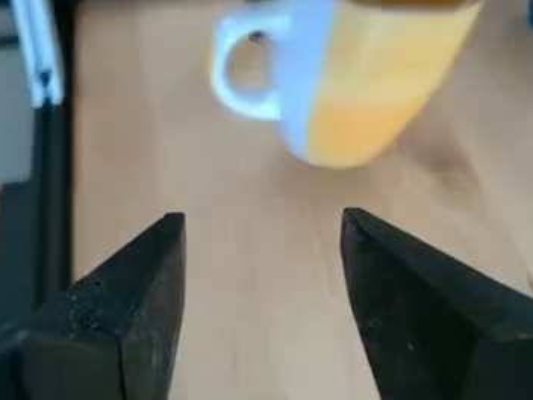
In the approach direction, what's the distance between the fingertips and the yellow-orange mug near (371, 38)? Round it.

About 10 cm.

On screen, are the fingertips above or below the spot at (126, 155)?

Below.

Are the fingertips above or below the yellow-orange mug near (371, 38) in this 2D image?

Below.

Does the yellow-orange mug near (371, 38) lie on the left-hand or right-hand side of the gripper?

Right.

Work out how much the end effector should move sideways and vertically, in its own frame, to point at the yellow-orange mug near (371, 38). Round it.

Right by 5 cm and up by 3 cm.

